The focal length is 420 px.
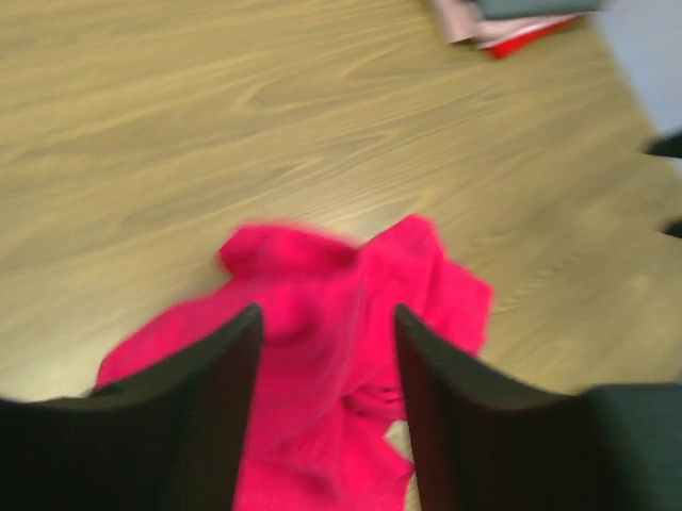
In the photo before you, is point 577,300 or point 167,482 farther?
point 577,300

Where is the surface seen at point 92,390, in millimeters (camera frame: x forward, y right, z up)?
(292, -178, -92)

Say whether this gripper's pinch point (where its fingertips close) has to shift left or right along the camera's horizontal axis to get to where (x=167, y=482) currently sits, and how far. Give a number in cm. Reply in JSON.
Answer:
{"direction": "left", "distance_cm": 2.3}

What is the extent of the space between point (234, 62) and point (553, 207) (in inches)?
15.12

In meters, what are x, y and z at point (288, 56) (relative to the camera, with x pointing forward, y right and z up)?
(0.410, -0.055, 0.201)

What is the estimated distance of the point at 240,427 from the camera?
111 millimetres

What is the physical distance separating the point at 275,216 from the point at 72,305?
0.168 meters

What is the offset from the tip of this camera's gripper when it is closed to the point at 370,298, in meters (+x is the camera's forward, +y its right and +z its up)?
(0.151, 0.025, -0.009)

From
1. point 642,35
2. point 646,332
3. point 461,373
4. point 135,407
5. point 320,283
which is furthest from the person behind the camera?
point 642,35

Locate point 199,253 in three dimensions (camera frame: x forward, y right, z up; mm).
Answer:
(339, -117, 5)

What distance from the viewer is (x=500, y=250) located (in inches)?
17.57

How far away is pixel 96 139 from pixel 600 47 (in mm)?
661

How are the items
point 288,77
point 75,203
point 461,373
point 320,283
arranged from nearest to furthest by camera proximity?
point 461,373 < point 320,283 < point 75,203 < point 288,77

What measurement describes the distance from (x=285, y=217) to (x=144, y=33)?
0.672ft

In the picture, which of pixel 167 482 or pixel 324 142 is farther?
pixel 324 142

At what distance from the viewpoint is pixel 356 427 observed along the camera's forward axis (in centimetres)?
32.4

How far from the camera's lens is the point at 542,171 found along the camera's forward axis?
1.627 feet

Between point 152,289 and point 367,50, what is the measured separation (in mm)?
327

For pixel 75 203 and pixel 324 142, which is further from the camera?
pixel 324 142

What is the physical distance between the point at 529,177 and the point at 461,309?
23.7cm

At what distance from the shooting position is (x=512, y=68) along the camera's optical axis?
20.43 inches

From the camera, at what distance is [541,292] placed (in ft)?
1.488

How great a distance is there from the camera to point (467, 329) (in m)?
0.329

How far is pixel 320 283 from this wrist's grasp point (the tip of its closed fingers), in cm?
9.7

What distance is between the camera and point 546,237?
47.4cm

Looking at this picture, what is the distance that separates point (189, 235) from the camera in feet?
1.113

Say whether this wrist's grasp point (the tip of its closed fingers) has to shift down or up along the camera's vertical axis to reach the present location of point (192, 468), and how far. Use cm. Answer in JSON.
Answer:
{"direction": "down", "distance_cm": 2.0}
